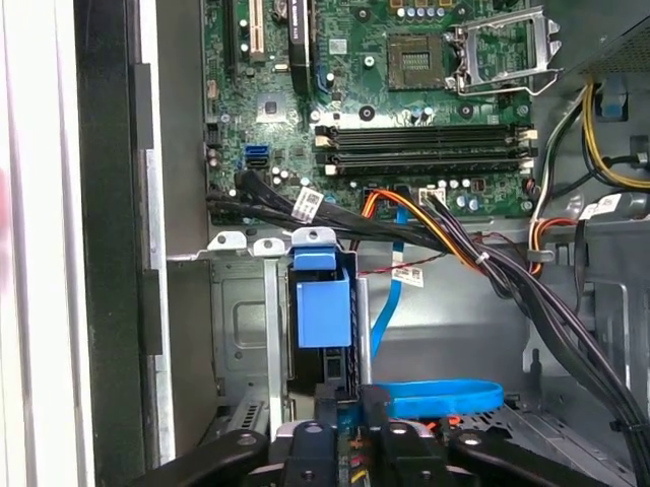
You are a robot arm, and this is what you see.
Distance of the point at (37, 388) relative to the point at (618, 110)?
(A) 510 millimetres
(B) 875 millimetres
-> (A)
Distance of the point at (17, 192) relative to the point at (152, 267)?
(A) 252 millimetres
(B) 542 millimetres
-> (A)
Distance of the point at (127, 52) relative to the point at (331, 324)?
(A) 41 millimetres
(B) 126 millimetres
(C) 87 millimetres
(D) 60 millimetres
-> (B)
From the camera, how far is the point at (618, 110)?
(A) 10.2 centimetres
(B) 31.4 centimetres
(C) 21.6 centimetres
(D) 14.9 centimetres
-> (B)
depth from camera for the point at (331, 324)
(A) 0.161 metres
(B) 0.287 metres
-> (A)
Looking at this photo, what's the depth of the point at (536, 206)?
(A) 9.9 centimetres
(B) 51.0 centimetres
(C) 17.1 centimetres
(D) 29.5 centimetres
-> (D)
